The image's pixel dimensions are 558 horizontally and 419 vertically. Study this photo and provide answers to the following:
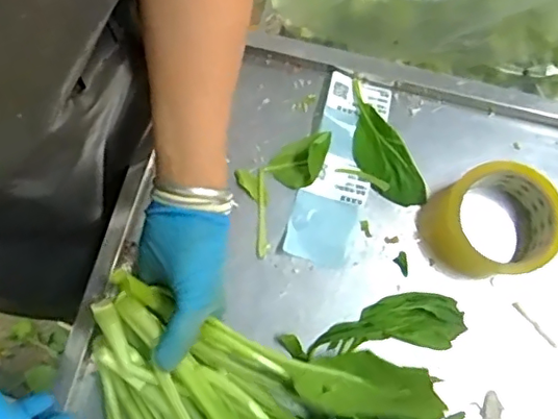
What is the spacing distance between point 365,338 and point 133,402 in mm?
203

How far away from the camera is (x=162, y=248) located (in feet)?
1.462

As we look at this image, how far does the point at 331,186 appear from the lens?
0.564m

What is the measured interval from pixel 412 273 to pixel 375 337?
6.8 centimetres

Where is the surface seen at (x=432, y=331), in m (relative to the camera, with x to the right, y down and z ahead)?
(0.131, 0.105, 0.529)

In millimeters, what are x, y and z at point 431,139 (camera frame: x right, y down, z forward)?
(143, -67, 578)

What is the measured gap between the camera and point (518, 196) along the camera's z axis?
21.55 inches

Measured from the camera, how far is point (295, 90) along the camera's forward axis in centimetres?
59.1

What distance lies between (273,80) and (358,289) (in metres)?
0.219

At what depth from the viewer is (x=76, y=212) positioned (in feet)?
1.562

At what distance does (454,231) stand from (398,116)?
126 millimetres

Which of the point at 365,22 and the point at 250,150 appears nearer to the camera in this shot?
the point at 250,150

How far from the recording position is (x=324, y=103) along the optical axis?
575mm

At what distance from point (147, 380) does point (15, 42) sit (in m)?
0.294

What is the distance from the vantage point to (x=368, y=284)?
545 mm

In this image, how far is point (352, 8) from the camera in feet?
2.227

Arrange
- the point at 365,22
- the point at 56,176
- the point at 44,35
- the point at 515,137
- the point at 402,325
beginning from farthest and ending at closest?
the point at 365,22
the point at 515,137
the point at 402,325
the point at 56,176
the point at 44,35

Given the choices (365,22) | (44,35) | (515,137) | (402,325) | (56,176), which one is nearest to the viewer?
(44,35)

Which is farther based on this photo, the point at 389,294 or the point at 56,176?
the point at 389,294

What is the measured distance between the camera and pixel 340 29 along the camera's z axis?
70.6 centimetres

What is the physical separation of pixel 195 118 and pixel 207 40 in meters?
0.056

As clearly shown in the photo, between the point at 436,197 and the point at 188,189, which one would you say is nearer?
the point at 188,189

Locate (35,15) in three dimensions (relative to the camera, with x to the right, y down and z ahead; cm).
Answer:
(-9.4, -7.5, 22.1)
